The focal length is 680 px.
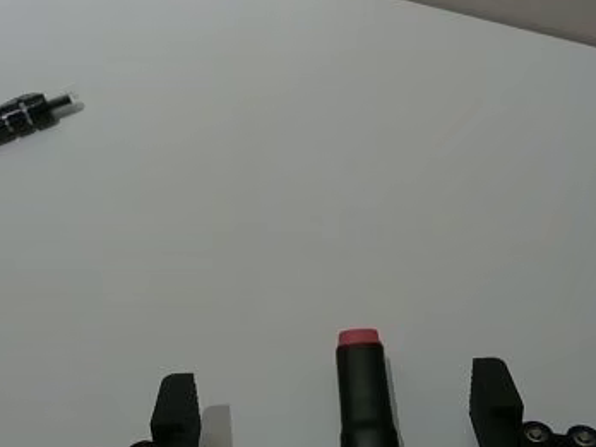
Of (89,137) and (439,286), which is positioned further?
(89,137)

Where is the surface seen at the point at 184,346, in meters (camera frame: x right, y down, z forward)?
(-0.035, 0.038, 0.211)

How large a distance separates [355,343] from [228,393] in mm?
42

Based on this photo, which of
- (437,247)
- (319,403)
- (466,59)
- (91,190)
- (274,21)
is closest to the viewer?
(319,403)

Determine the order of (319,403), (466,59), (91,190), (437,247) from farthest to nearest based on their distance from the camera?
(466,59) → (91,190) → (437,247) → (319,403)

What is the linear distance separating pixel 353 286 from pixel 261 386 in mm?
43

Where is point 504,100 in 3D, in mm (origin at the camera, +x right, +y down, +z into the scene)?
(80, -48, 257)

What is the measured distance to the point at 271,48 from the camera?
11.36 inches

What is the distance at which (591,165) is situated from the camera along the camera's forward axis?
23.6 cm

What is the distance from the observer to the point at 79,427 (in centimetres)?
19.8

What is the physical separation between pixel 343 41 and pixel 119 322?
150 millimetres

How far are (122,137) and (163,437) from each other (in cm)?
14.2

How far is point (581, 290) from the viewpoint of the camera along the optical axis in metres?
0.210

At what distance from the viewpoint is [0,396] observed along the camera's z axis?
0.206 meters

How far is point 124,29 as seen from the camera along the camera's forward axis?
1.002 ft

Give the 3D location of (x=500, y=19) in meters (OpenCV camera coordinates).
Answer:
(0.088, -0.089, 0.286)

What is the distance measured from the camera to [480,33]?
280 mm

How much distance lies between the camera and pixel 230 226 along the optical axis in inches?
9.30

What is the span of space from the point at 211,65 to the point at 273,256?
102 mm

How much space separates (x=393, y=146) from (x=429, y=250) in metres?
0.047

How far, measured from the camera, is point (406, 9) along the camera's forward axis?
29.4 centimetres

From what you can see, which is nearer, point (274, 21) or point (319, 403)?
point (319, 403)

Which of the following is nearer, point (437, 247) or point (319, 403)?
point (319, 403)
